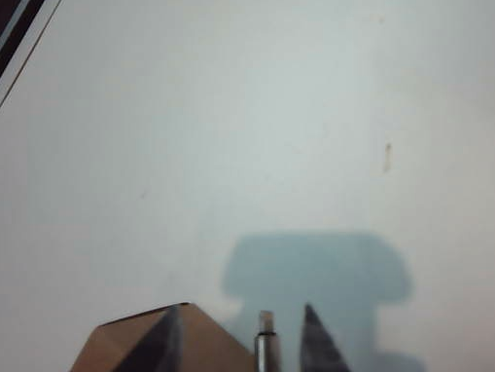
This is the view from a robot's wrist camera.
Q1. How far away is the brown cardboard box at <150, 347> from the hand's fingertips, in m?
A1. 0.020 meters

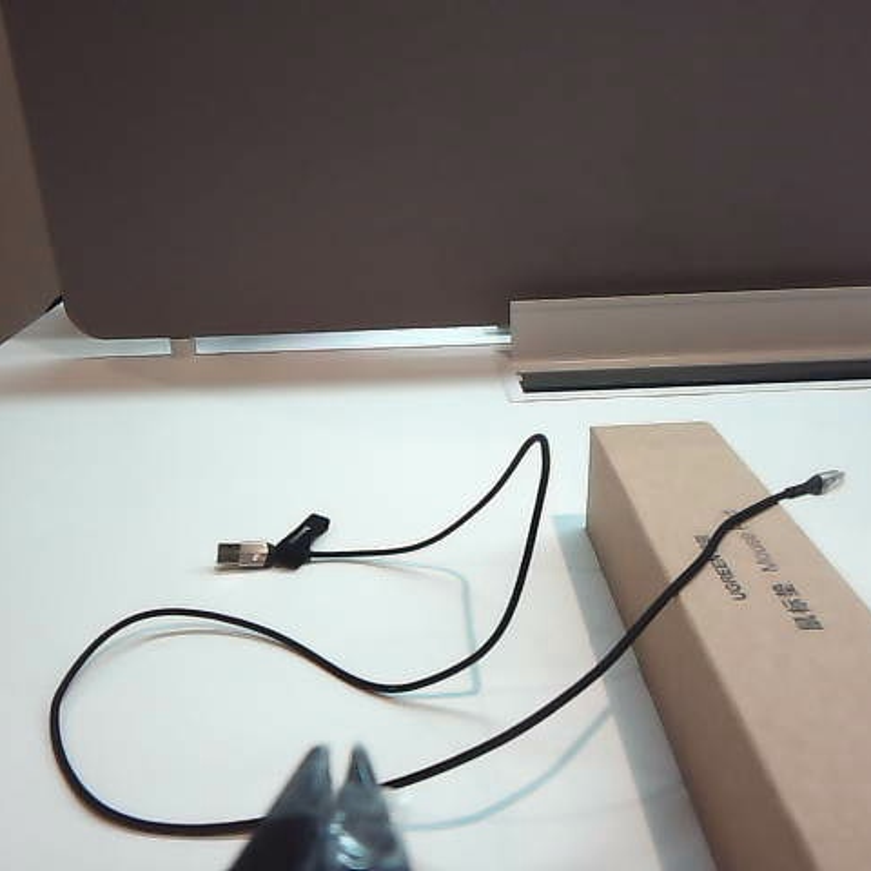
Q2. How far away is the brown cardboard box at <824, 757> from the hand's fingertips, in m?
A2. 0.196 meters

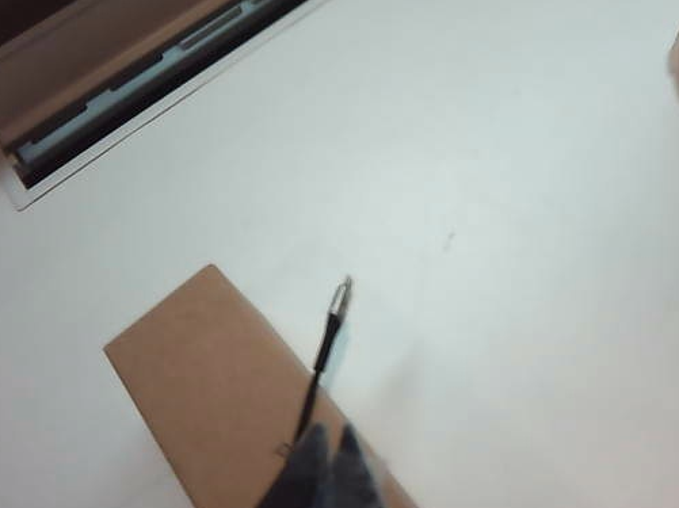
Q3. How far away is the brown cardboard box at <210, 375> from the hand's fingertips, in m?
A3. 0.209 meters

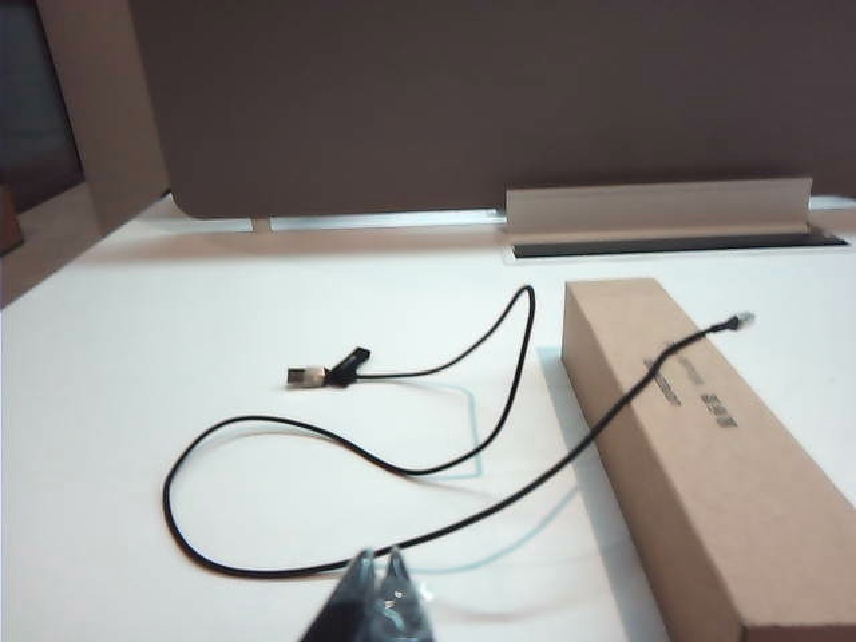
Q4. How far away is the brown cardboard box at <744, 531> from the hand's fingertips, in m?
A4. 0.186 meters

